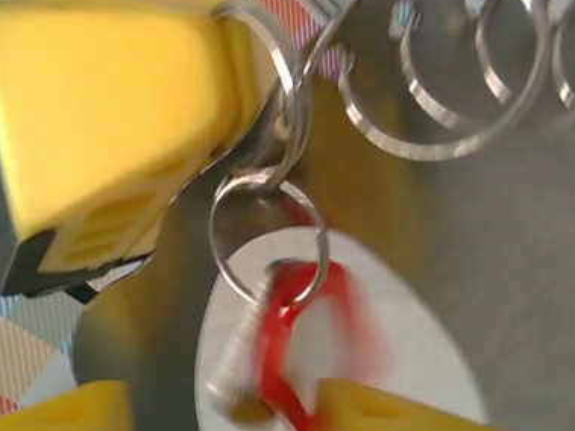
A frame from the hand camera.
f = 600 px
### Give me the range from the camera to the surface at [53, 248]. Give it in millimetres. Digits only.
86

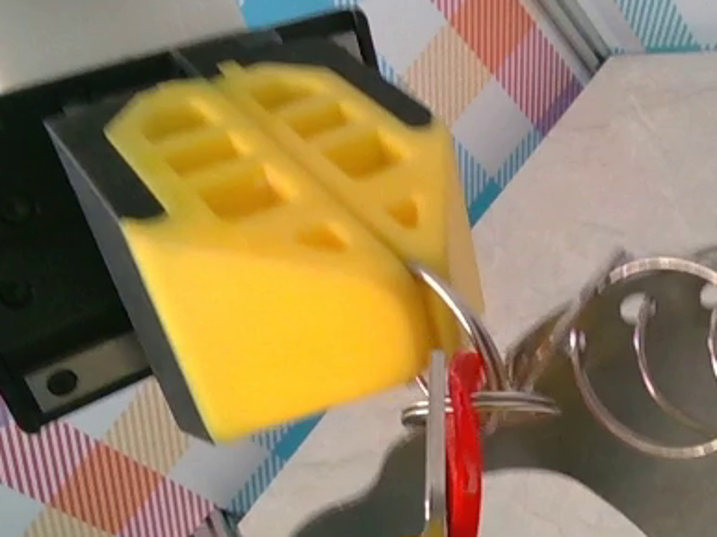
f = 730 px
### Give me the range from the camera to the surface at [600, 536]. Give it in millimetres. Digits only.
470

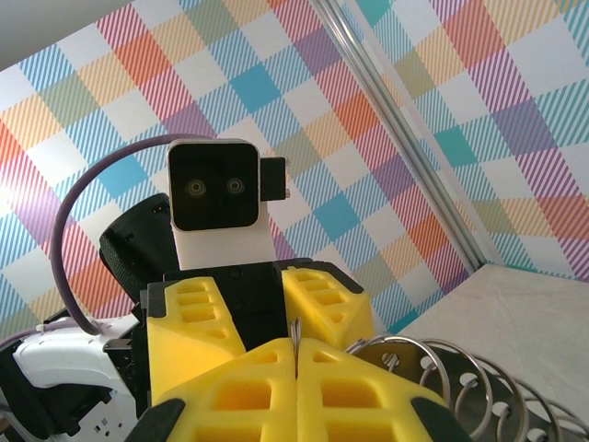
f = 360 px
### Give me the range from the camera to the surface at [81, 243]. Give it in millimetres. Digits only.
755

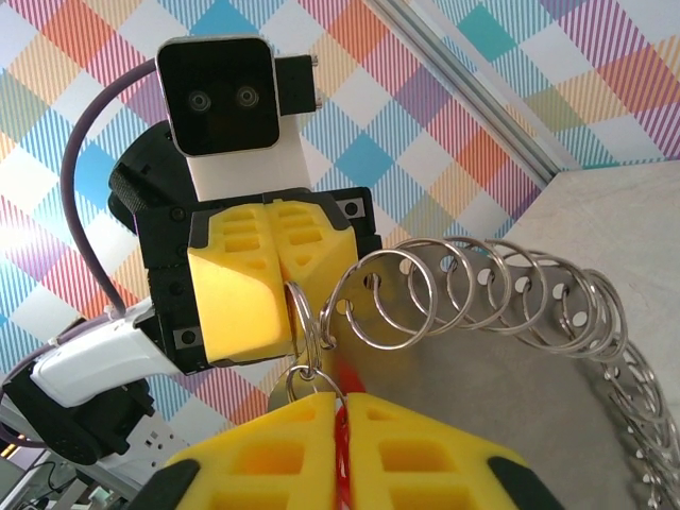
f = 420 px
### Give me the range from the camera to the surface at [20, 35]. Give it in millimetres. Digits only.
703

